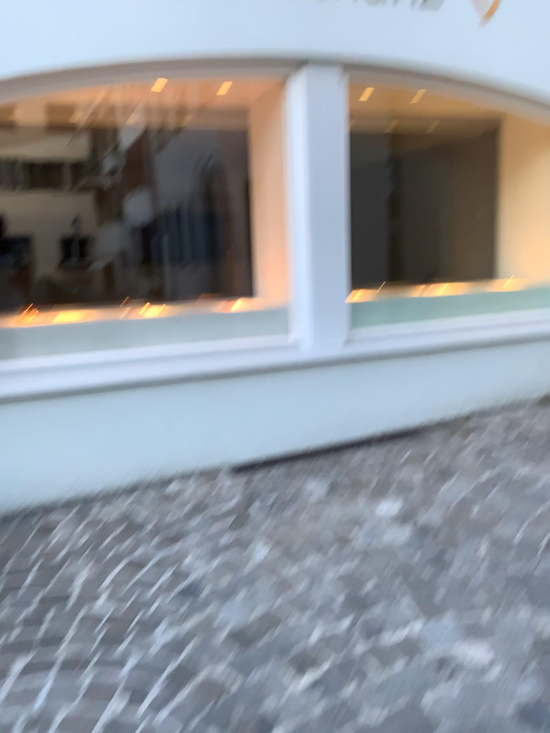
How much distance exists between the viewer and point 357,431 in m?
3.28

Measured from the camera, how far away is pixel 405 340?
3.41 meters

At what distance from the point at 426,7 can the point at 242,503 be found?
2445 millimetres

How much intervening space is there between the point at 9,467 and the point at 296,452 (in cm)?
132

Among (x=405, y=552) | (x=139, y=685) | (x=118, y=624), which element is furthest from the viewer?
(x=405, y=552)

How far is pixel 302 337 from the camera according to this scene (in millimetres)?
3194

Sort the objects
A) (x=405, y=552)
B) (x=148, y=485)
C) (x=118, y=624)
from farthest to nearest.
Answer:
(x=148, y=485) > (x=405, y=552) > (x=118, y=624)

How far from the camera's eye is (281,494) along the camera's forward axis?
109 inches

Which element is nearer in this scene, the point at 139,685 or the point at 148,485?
the point at 139,685

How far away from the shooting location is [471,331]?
3481mm

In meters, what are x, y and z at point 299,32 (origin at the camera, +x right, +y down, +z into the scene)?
(0.11, -1.50, 2.85)

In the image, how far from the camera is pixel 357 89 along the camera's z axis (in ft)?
10.4

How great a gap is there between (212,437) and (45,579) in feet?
3.37

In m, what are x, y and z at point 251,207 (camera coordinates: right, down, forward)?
(-0.12, -0.82, 3.30)

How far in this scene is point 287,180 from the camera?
3169mm

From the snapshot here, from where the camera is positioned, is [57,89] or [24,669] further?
[57,89]

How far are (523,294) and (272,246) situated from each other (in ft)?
4.54

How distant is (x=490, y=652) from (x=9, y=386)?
206 centimetres

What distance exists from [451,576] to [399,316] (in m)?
1.57

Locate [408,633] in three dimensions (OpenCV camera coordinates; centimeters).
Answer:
(38, 76, 186)

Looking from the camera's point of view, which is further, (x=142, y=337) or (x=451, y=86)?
(x=451, y=86)

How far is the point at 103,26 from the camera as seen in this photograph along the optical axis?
256cm

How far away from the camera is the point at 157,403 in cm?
294
